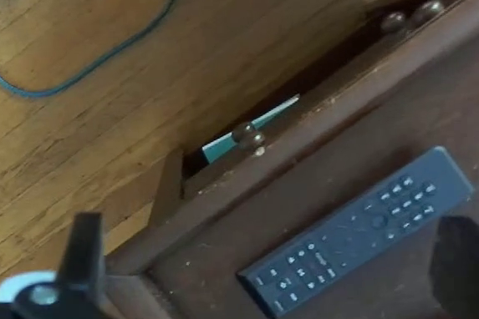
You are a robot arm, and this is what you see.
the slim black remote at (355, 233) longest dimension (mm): 176
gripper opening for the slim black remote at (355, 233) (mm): 46
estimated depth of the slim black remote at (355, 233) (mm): 454
